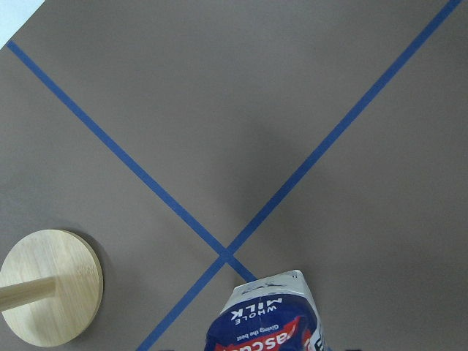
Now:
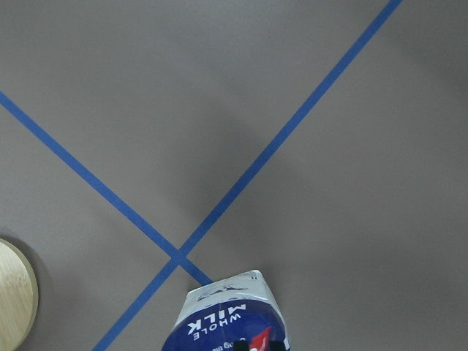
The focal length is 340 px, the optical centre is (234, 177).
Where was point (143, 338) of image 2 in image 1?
[193, 327]
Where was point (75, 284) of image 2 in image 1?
[135, 275]
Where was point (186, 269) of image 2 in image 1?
[232, 266]
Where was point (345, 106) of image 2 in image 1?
[385, 118]
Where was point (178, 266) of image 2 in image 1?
[226, 263]
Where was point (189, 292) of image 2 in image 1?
[235, 288]
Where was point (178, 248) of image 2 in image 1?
[225, 247]
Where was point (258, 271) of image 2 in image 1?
[299, 271]
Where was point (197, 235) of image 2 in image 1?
[243, 235]
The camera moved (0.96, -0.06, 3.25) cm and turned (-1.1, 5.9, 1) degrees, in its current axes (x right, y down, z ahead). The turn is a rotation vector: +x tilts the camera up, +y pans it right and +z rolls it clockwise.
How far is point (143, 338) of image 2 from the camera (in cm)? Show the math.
Match in image 1: (193, 327)
Lens distortion: small
Without the rotation = (193, 327) rotated by (1.1, -5.9, -1) degrees = (160, 323)
Disparity in x = 160 - 143 = 17 px
Pixels from centre = 160 - 234 = -74 px
Depth = (focal length × move right - pixels from centre × move ahead) / disparity = (340 × 0.96 - (-74) × 3.25) / 17 = (326.4 - (-240.5)) / 17 = 566.9 / 17 = 33.3 cm
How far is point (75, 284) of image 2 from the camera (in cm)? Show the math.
Match in image 1: (135, 275)
Lens distortion: small
Without the rotation = (135, 275) rotated by (1.1, -5.9, -1) degrees = (98, 273)
Disparity in x = 98 - 75 = 23 px
Pixels from centre = 98 - 234 = -136 px
Depth = (focal length × move right - pixels from centre × move ahead) / disparity = (340 × 0.96 - (-136) × 3.25) / 23 = (326.4 - (-442)) / 23 = 768.4 / 23 = 33.4 cm
